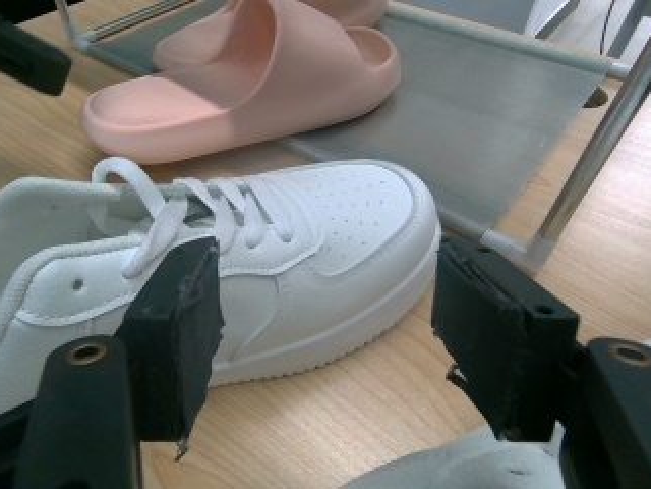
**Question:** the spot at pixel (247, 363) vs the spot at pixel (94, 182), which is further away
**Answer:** spot at pixel (247, 363)

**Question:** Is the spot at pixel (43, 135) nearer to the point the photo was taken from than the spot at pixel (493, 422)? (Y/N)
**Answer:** N.

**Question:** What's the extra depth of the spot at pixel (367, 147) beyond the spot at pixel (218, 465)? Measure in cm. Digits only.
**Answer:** 14.7

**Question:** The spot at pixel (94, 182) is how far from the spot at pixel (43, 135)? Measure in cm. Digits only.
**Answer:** 23.8

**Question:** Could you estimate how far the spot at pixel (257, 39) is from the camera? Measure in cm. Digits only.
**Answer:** 33.8

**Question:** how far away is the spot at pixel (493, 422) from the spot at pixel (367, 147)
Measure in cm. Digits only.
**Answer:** 26.9

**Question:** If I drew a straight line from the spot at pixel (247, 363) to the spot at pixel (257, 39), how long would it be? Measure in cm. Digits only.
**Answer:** 25.8

